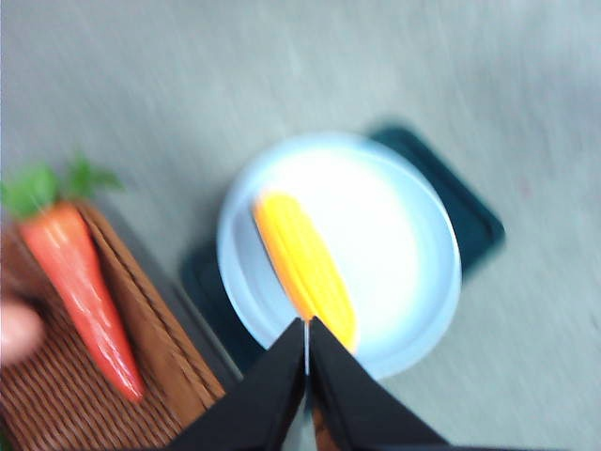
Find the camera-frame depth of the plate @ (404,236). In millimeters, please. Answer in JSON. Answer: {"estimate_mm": 402}
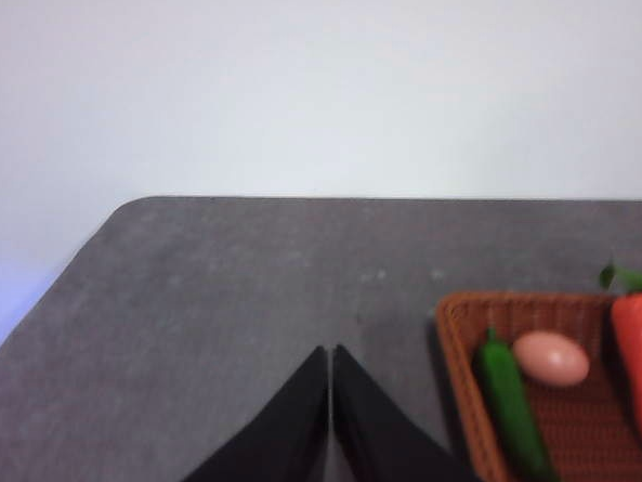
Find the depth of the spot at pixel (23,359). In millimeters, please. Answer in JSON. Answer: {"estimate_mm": 484}
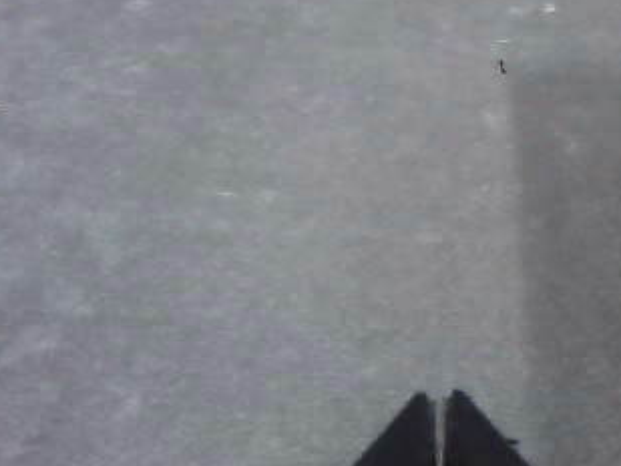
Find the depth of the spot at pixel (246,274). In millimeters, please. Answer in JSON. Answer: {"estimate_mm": 345}
